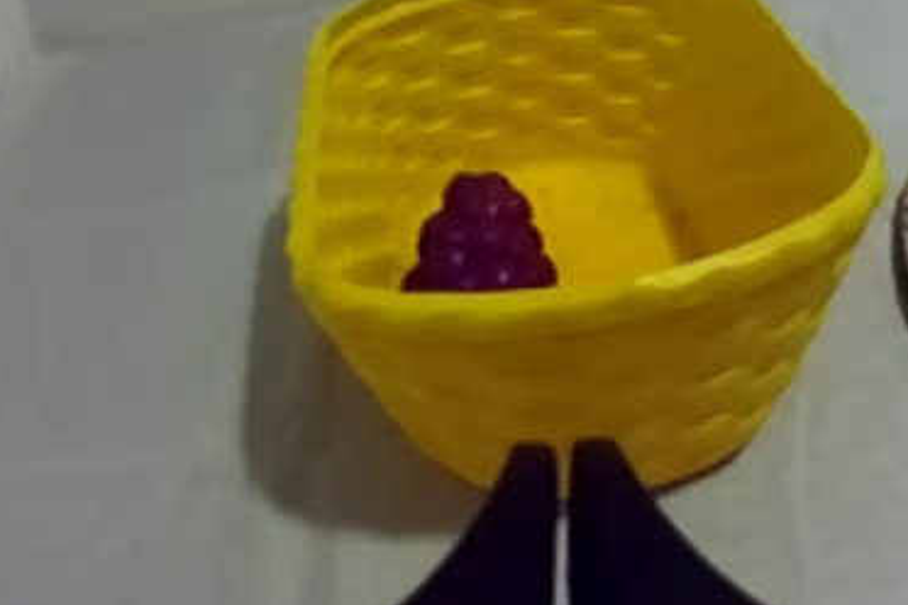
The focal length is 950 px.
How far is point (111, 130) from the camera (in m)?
0.561
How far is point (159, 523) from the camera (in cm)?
33.6
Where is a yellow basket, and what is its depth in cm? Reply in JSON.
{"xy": [601, 76], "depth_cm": 45.7}
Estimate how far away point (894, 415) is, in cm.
35.1
